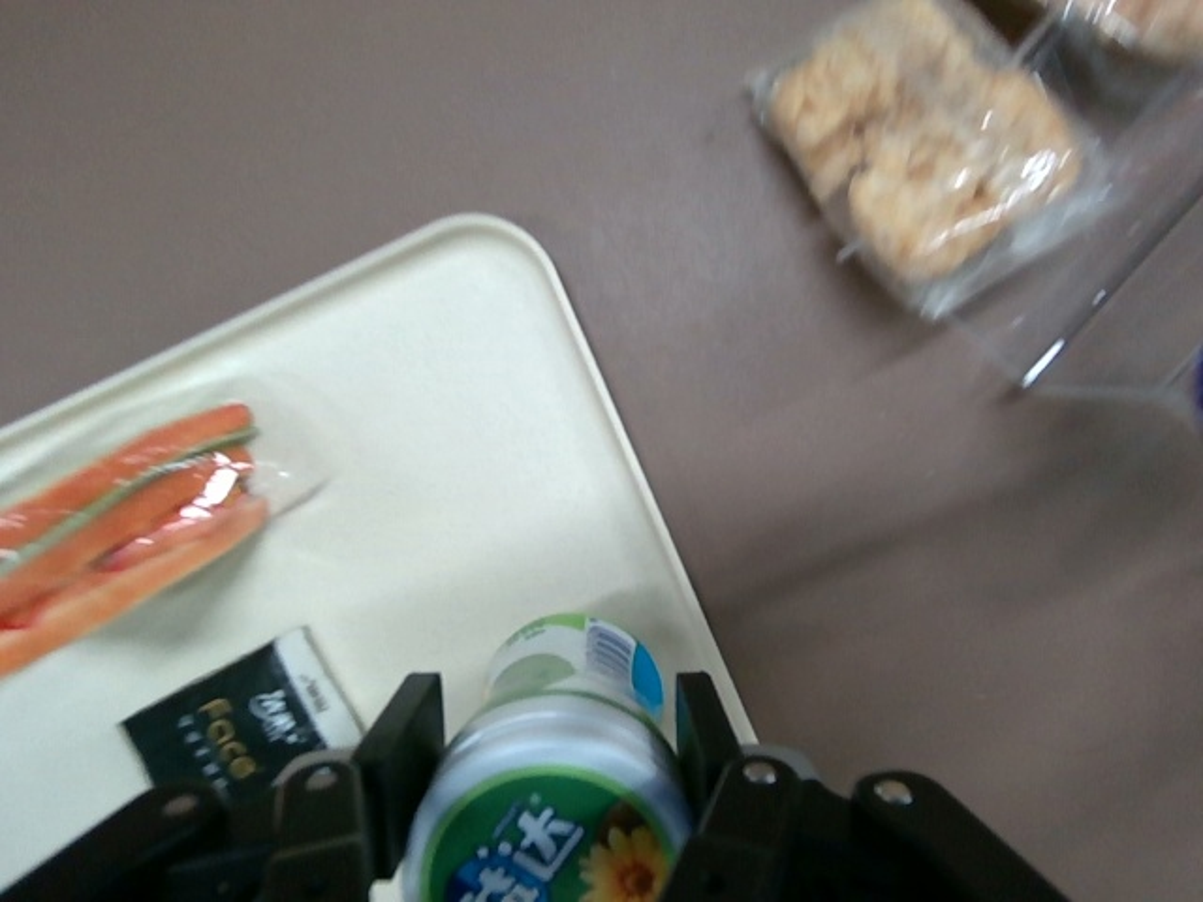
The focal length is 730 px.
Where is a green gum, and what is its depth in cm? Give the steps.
Location: (555, 763)
Opposite edges: (444, 758), (675, 758)
Size in the image = 675 − 444 = 231 px
Actual size ≈ 4.3 cm
Distance = focal length × actual size / size in the image = 730 × 4.3 / 231 = 13.6 cm
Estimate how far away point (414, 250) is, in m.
0.278
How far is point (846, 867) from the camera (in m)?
0.095
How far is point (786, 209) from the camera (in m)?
0.272
